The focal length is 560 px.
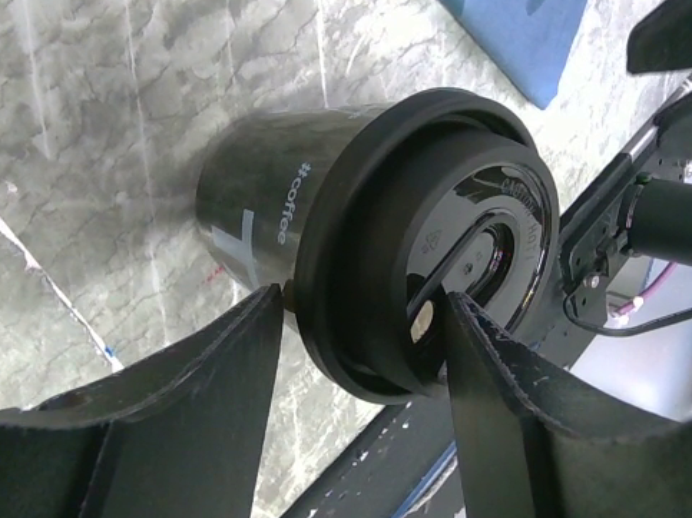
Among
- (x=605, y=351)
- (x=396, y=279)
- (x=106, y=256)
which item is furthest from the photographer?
(x=605, y=351)

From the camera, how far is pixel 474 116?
5.60 inches

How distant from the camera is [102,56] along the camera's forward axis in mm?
177

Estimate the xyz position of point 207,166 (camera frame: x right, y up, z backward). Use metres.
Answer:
(-0.048, 0.033, -0.199)

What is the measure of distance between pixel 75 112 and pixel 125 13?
3.5 cm

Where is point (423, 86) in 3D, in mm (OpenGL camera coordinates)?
(38, 84, -268)

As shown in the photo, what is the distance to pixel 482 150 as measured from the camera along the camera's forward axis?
0.13 m

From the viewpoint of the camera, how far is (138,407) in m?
0.07

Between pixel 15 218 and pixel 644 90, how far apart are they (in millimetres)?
438

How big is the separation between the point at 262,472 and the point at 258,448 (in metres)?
0.15

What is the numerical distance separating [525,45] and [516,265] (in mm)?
183

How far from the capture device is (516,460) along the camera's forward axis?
0.223 feet

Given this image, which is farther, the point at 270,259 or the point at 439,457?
the point at 439,457

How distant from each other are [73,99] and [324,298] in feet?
0.36

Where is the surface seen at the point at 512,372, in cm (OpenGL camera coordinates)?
(2.7, -1.8, -9.0)

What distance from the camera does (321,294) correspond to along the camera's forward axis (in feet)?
0.42

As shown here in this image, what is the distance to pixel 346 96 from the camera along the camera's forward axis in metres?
0.24

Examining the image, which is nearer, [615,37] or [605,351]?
[615,37]

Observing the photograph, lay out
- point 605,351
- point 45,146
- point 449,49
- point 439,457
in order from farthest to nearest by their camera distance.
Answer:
1. point 605,351
2. point 439,457
3. point 449,49
4. point 45,146

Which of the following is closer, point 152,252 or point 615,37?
point 152,252

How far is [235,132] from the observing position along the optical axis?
20.5cm

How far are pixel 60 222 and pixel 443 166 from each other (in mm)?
126

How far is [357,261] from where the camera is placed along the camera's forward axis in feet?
0.42
